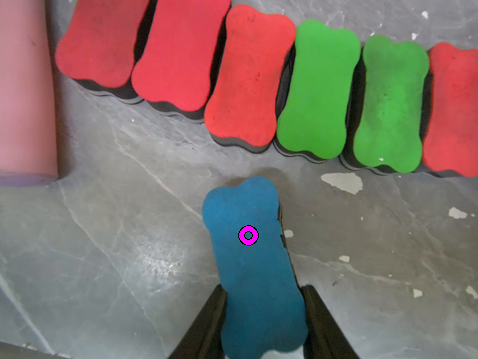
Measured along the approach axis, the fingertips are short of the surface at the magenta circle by 1.1 cm.
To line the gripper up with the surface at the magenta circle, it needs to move 0.7 cm left.
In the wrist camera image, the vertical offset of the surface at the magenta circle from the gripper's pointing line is 2.4 cm up.
